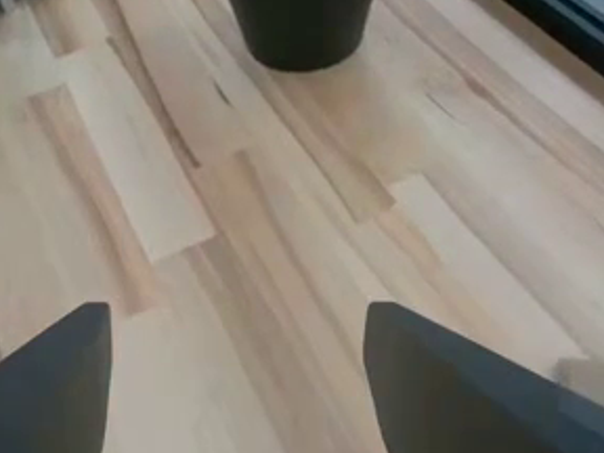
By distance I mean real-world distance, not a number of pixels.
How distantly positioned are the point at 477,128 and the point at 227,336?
0.194 m

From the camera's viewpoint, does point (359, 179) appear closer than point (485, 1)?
Yes

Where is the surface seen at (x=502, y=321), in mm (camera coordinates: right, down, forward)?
(94, 45, 348)

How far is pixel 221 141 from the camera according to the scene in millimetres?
424

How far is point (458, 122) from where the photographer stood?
42.4 centimetres

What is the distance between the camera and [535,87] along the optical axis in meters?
0.438

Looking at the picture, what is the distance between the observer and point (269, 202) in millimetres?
395

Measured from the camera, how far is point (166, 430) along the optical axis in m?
0.318

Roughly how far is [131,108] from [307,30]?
127 millimetres

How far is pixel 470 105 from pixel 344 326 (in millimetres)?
168

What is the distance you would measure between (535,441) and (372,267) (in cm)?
29.8

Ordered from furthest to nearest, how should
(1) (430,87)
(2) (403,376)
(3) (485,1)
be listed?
(3) (485,1) → (1) (430,87) → (2) (403,376)

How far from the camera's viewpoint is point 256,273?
367 mm

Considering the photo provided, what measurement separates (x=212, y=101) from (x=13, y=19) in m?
0.202

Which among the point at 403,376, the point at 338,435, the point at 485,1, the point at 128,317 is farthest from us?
the point at 485,1

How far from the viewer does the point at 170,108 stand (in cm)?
44.4

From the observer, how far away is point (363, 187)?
1.308ft

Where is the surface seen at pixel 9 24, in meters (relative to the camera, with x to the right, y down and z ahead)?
(-0.233, -0.162, 0.510)

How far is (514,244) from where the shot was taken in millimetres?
373

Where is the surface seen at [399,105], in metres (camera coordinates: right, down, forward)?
(0.058, -0.075, 0.435)

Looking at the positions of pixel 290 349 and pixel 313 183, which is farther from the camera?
pixel 313 183

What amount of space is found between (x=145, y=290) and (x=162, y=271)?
0.046 feet

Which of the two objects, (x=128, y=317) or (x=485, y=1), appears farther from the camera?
(x=485, y=1)
